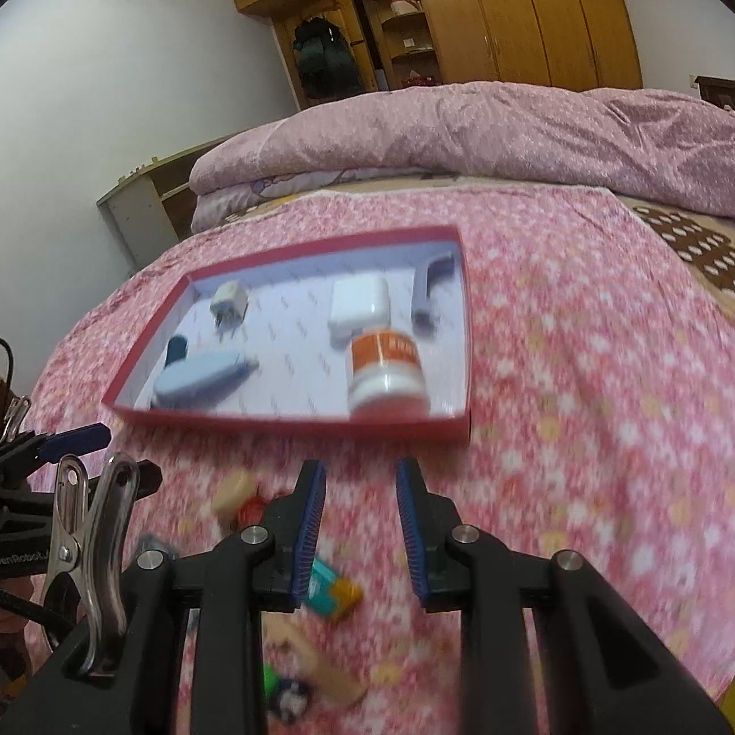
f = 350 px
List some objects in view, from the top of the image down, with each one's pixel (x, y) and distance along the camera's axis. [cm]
1. gray plastic part: [428, 271]; 24.6 cm
2. white power plug: [229, 302]; 27.2 cm
3. red box: [128, 386]; 25.9 cm

